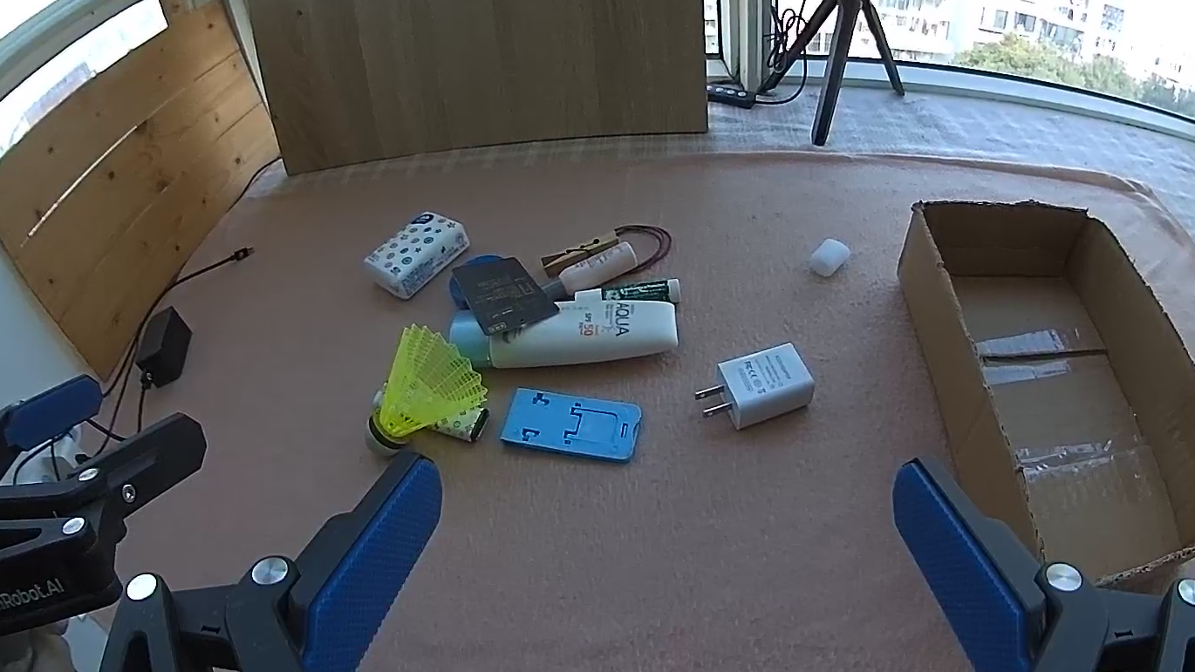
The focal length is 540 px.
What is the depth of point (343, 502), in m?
0.267
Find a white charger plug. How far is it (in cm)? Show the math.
Pixel: (766, 383)
Edge pixels: (743, 355), (765, 420)
Span in the image = √((765 − 743)² + (420 − 355)²) = 69 px
True span ≈ 3.8 cm
Distance from the camera = focal length × true span / span in the image = 540 × 3.8 / 69 = 29.7 cm
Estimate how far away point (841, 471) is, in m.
0.268
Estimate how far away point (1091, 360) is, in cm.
29.1
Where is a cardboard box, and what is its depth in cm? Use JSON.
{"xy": [1081, 419], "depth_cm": 26.3}
